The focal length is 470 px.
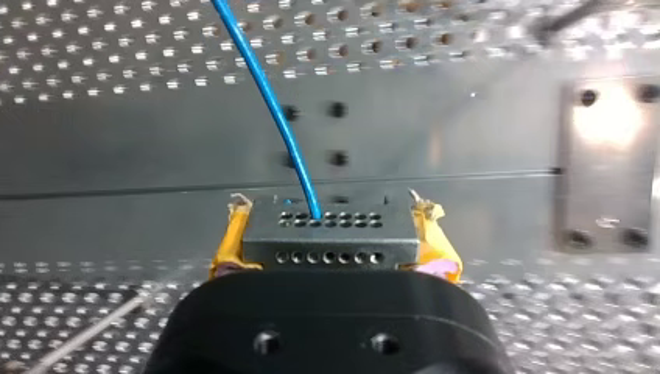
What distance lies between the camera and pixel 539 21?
274 millimetres

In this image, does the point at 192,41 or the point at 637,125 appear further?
the point at 192,41

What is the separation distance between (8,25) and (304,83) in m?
0.22

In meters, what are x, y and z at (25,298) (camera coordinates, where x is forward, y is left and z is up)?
(0.375, 0.244, -0.078)

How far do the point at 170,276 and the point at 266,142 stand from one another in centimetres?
12.4

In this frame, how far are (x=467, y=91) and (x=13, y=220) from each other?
35.2 centimetres

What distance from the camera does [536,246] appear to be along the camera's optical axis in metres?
0.30

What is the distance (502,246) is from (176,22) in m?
0.26

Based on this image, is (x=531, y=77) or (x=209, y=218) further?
(x=209, y=218)

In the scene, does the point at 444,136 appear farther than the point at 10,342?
No

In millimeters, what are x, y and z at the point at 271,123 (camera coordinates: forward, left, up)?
(311, 40, 51)

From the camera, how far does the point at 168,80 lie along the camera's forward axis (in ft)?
1.06

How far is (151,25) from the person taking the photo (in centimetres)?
32.0

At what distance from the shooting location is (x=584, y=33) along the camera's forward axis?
0.27m

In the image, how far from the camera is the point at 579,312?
30.6cm

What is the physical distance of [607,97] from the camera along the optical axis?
0.895 feet

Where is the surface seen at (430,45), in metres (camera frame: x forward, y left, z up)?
(0.289, -0.061, 0.095)

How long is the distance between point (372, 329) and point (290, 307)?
0.01 metres

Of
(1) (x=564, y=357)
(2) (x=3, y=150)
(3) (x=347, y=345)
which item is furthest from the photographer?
(2) (x=3, y=150)

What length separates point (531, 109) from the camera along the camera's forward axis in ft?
0.94

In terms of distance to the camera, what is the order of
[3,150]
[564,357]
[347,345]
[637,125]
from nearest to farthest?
[347,345]
[637,125]
[564,357]
[3,150]

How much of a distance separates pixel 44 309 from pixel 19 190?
3.74 inches

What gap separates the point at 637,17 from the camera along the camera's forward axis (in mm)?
263
